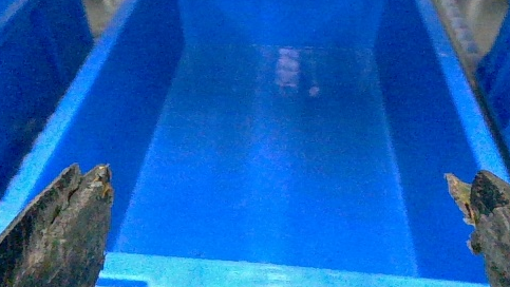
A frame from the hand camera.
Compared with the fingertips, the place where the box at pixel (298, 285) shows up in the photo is lower.
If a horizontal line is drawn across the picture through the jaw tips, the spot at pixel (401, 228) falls below it.
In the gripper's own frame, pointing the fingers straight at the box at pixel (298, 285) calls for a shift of 1.5 centimetres to the right and 14.0 centimetres down.
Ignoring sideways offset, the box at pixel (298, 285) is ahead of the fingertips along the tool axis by 6.9 centimetres.
